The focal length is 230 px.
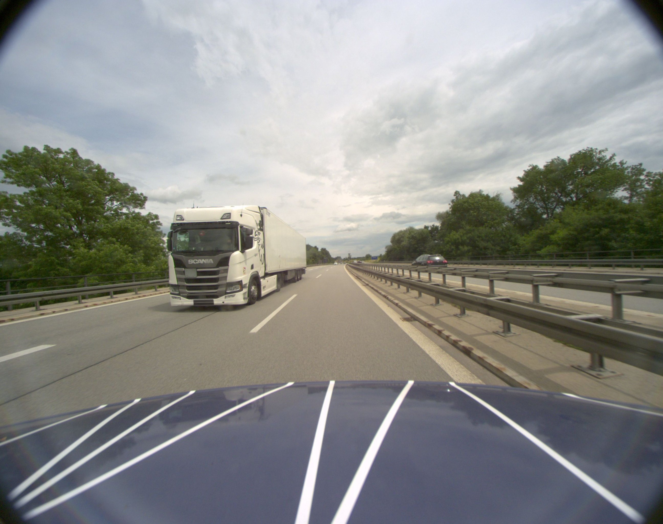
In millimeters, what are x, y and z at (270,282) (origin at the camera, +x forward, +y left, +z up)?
(10847, 2901, -837)

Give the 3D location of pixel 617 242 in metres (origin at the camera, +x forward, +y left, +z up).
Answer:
(21.30, -26.02, 1.99)

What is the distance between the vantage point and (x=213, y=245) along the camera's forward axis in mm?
9619

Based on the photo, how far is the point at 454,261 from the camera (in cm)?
1524

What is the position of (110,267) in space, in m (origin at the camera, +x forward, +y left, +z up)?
(21.45, 20.51, -0.26)

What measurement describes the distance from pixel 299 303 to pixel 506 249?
5991 centimetres

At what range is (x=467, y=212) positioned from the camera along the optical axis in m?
55.8

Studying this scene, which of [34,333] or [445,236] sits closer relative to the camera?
[34,333]

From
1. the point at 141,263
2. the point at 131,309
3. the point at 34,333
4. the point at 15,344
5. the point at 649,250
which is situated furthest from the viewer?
the point at 141,263

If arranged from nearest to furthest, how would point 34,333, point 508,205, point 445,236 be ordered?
point 34,333 < point 508,205 < point 445,236

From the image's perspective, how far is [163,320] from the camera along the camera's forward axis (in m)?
7.12

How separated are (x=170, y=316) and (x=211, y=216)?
3.52 metres

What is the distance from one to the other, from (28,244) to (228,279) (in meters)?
30.4

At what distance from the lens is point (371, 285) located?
44.3 feet

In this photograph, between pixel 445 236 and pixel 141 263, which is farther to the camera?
pixel 445 236

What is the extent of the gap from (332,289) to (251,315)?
621cm

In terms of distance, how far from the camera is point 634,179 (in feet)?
141

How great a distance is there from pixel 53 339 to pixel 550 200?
80201mm

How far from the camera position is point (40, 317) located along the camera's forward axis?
24.8ft

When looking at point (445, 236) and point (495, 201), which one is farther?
point (445, 236)

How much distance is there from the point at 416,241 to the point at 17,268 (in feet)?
261

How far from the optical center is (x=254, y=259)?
29.2ft

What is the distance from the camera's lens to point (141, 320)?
7063 millimetres
